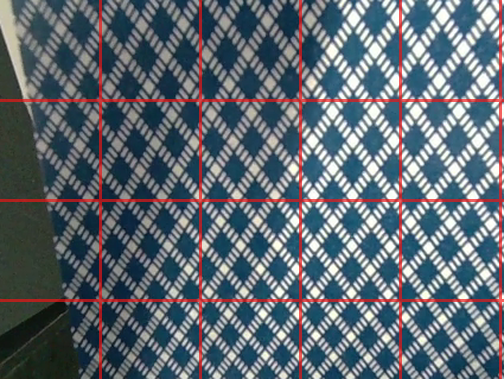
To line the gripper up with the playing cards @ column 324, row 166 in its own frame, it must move 5 cm up.
